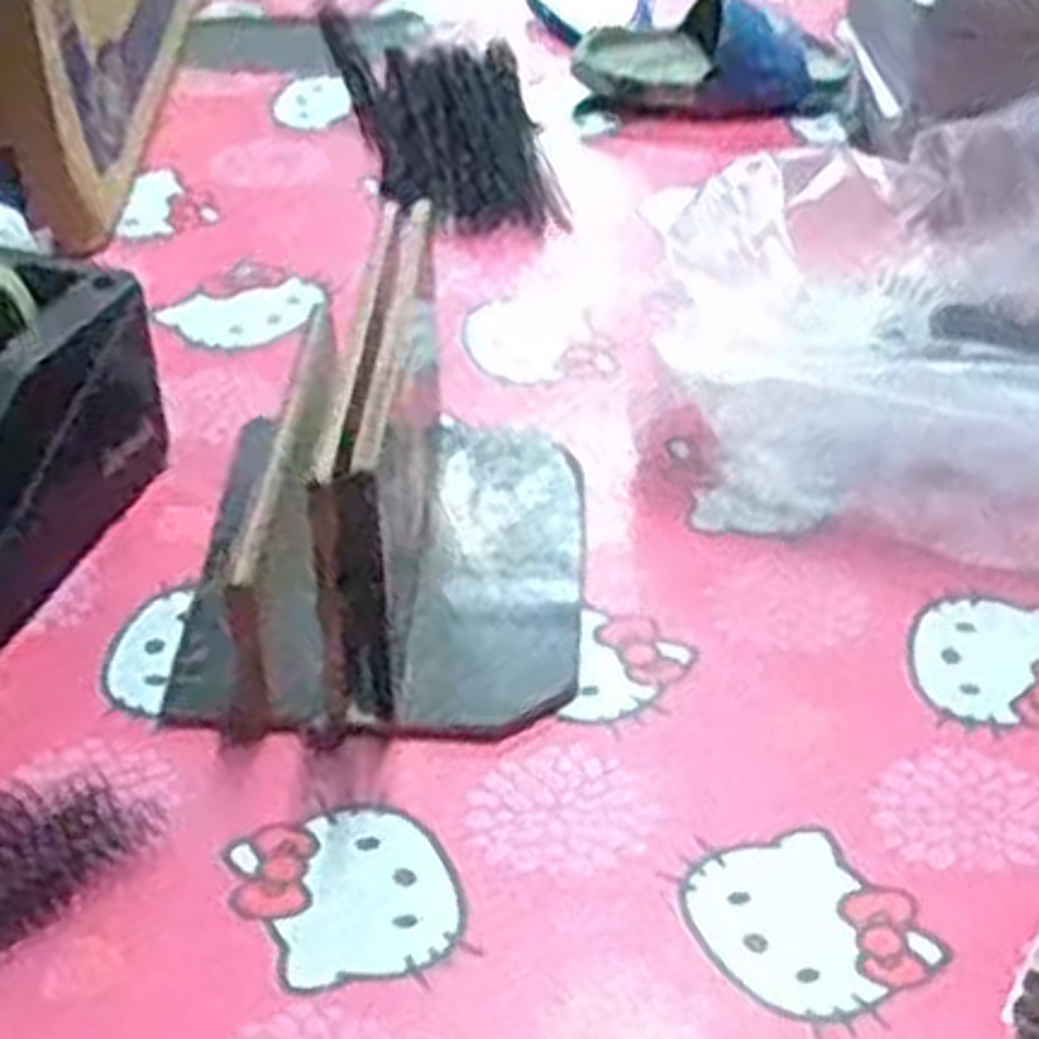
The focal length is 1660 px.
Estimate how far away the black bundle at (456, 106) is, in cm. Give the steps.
Opposite edges: (322, 6), (563, 220)
True span ~ 19.8 cm
Apparent span = sqrt((563 - 322)**2 + (220 - 6)**2) = 322 px
Depth = focal length * true span / apparent span = 1660 * 19.8 / 322 = 102.1 cm
